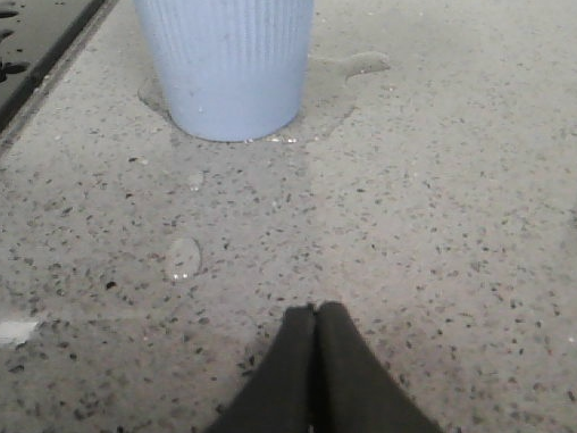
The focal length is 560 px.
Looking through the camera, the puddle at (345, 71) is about 28 centimeters away.
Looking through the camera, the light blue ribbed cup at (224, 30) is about 19 centimeters away.
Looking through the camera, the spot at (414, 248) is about 19 centimeters away.
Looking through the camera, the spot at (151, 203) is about 20 centimeters away.
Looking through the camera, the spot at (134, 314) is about 17 centimeters away.
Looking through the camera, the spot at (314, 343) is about 10 centimeters away.
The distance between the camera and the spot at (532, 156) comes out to 23 centimeters.
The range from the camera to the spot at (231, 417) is 7 centimeters.
